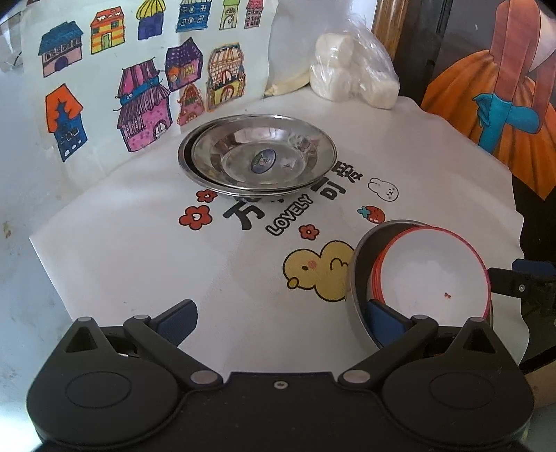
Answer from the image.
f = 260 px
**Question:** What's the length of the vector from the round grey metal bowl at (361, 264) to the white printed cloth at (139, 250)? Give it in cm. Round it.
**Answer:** 18cm

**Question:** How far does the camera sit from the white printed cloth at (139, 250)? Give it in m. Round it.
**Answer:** 0.21m

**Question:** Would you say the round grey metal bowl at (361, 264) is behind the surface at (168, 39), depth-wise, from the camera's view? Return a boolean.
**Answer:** false

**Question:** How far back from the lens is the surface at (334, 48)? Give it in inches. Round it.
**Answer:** 15in

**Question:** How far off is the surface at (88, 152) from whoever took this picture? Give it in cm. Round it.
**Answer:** 22cm

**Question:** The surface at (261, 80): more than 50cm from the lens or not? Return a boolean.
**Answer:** false

